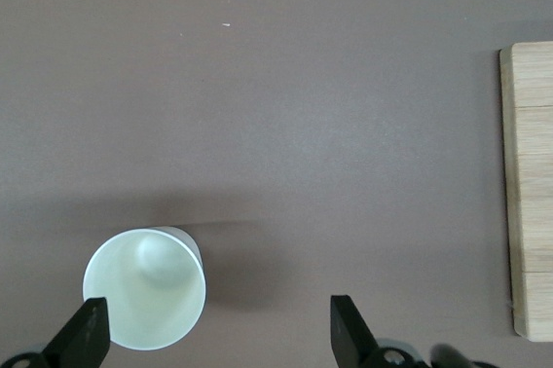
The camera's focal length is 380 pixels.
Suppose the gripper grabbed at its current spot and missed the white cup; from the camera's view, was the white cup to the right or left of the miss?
left
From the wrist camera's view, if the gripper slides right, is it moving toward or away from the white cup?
away from
